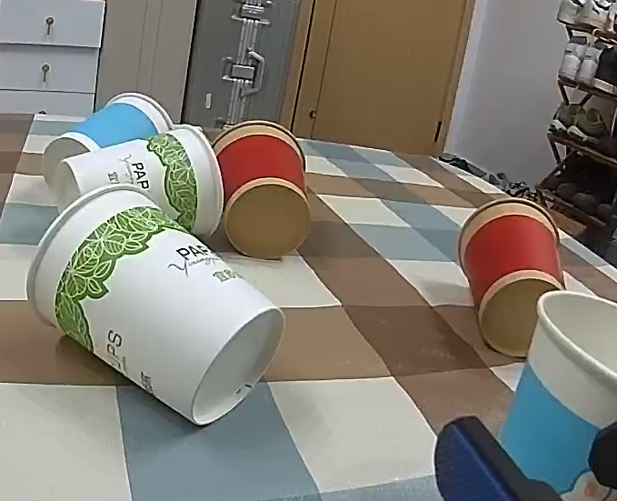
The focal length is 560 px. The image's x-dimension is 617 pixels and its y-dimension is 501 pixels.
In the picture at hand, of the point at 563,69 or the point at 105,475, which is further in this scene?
the point at 563,69

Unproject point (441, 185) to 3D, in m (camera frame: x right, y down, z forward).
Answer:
(0.160, -0.077, 0.654)

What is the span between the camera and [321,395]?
23.6cm

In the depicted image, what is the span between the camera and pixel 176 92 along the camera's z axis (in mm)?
1777

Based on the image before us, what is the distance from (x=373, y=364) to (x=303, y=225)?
110 mm

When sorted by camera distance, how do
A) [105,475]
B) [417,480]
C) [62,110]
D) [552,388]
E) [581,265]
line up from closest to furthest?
[552,388], [105,475], [417,480], [581,265], [62,110]

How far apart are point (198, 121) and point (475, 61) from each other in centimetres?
174.0

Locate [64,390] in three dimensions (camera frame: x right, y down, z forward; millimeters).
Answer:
(-92, 54, 194)

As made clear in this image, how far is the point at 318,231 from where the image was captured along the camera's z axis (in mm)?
415

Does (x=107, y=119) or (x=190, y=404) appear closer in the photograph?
(x=190, y=404)

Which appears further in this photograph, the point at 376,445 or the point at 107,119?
the point at 107,119

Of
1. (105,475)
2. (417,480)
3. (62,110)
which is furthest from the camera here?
(62,110)

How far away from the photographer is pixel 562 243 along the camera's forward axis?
0.557 meters

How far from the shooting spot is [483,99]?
9.113 feet

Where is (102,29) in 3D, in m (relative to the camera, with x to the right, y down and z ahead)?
(-0.627, -0.706, 1.580)

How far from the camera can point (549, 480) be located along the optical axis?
139mm

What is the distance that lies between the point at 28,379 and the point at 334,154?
524 mm

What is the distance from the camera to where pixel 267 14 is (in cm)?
176.6

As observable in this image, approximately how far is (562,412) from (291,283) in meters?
0.208

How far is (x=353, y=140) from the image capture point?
2.733 metres

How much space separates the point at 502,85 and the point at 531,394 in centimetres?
281.7

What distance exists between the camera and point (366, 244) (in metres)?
0.416

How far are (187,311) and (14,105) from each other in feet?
5.608
